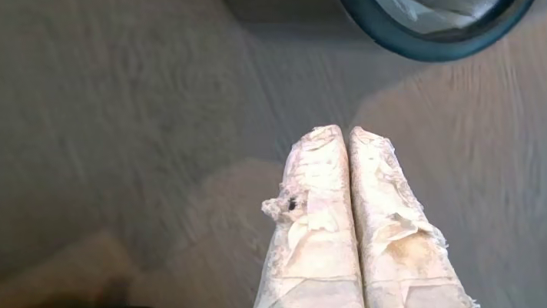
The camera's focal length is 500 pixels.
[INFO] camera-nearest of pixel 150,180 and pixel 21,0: pixel 21,0
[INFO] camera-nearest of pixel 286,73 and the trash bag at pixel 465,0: the trash bag at pixel 465,0
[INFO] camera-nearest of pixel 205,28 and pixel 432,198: pixel 205,28
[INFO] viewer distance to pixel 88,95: 652 millimetres
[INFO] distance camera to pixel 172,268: 739 millimetres
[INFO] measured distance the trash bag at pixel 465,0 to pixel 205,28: 347 millimetres
